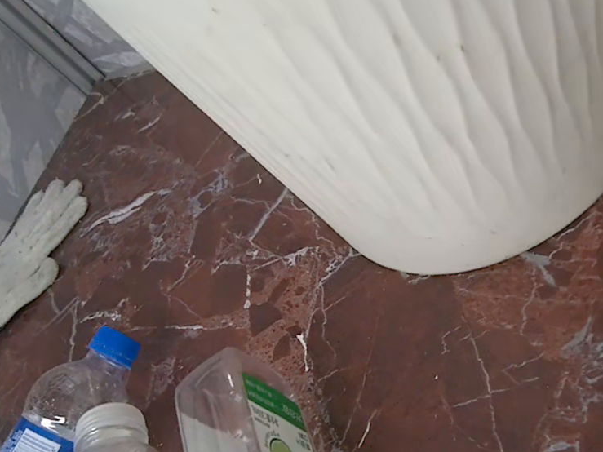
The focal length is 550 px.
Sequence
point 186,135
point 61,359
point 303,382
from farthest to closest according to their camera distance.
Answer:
1. point 186,135
2. point 61,359
3. point 303,382

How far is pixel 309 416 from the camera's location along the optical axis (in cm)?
31.1

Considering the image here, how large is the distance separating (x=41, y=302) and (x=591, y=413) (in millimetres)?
515

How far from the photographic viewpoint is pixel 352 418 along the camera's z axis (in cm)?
29.3

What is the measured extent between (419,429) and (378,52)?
0.17m

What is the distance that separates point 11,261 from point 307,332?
16.65 inches

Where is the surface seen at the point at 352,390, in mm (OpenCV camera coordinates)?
(30, 88, 303)

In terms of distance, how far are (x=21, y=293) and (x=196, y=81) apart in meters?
0.45

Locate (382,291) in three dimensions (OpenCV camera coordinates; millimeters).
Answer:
(50, 38, 328)

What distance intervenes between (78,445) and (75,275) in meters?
0.25

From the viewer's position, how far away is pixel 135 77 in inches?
28.75

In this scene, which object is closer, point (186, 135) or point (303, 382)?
point (303, 382)

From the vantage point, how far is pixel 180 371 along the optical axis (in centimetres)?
40.1

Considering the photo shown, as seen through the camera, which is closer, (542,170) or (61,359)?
(542,170)

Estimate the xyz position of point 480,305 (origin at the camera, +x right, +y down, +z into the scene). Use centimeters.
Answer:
(9.6, 4.0, 28.2)

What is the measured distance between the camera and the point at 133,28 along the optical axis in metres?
0.22

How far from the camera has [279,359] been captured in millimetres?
350

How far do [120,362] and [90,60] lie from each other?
0.54 m

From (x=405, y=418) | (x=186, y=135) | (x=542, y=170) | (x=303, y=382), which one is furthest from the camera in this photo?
(x=186, y=135)

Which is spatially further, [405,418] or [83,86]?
[83,86]

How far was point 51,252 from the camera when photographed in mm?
618

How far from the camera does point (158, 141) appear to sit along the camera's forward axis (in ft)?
1.99

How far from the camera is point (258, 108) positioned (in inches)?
8.85
